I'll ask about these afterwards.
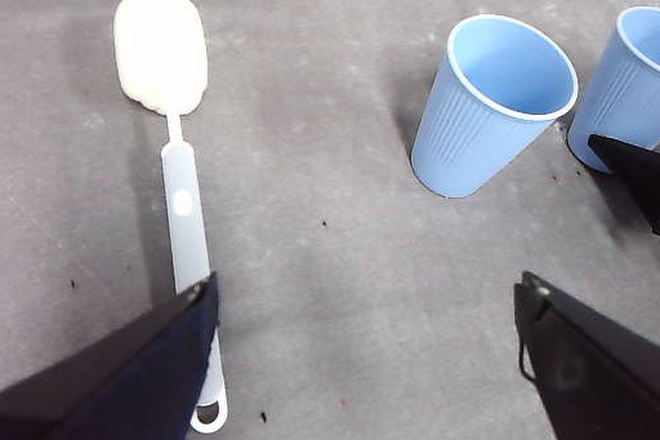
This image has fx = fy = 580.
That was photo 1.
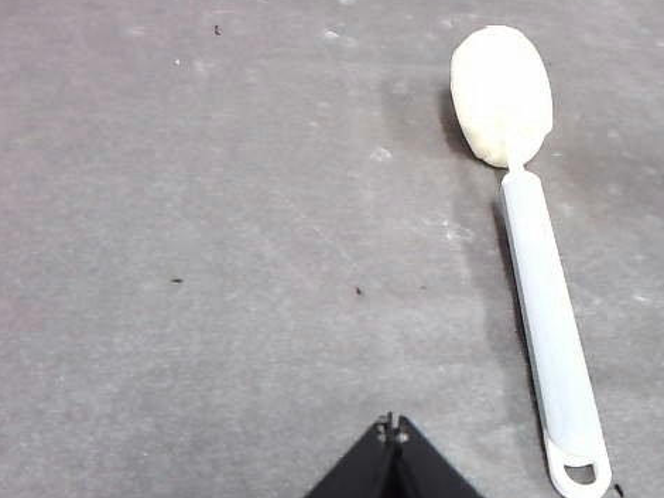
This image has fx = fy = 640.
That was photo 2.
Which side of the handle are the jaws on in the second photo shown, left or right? left
